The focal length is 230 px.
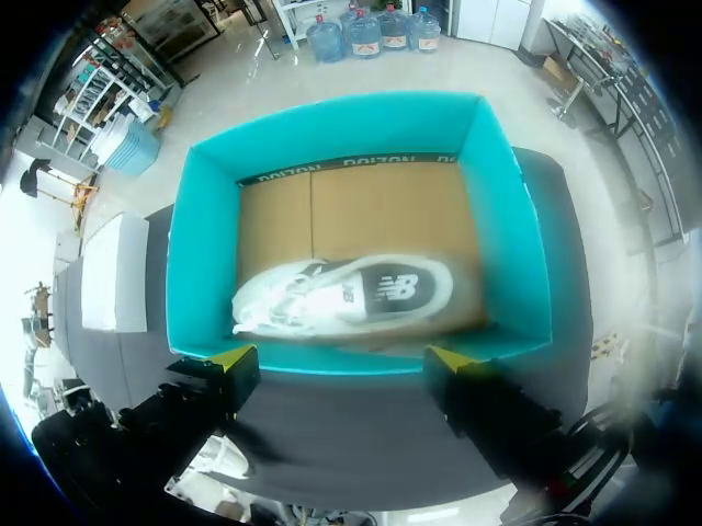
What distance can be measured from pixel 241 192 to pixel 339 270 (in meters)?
0.267

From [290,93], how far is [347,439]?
2.040 m

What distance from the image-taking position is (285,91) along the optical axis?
1444 mm

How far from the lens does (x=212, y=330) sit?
28.7cm

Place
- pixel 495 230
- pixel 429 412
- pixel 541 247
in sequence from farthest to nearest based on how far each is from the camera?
pixel 429 412
pixel 495 230
pixel 541 247

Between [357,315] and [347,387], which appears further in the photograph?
[347,387]

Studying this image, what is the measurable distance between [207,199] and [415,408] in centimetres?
44.3

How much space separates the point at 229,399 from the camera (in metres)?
0.074

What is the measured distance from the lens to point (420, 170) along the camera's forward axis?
13.25 inches

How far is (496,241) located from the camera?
0.248m

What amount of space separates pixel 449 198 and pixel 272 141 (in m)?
0.275

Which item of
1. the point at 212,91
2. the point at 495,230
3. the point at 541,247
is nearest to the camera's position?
the point at 541,247

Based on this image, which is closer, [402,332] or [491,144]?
[491,144]

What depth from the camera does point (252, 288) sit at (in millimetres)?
277

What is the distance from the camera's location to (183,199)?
245 mm

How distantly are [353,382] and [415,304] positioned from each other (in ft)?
0.566

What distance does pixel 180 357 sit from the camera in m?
0.375

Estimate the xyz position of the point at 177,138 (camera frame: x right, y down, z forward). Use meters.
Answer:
(-1.729, -1.314, 1.663)

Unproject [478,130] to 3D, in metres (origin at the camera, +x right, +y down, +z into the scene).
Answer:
(0.175, -0.175, 0.226)

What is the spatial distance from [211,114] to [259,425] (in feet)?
8.002

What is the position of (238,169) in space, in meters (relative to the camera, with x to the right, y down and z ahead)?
(-0.176, -0.160, 0.335)

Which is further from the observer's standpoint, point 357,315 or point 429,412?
point 429,412

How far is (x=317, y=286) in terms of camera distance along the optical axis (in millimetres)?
245
